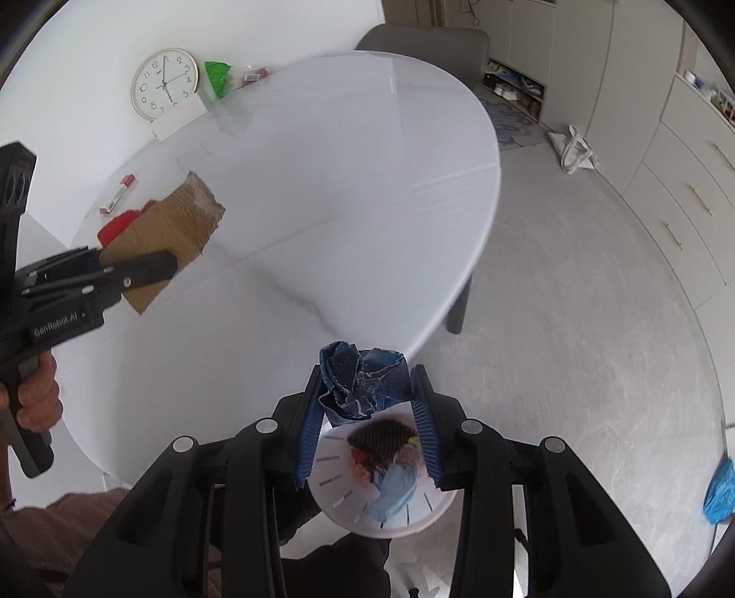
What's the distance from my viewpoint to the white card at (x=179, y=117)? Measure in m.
around 0.588 meters

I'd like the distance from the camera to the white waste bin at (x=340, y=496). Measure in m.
around 0.433 meters

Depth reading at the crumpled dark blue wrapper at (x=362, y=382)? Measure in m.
around 0.105 meters

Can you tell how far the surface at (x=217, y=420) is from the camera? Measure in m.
around 0.238 meters

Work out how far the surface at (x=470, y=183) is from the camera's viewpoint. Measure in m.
around 0.302 meters

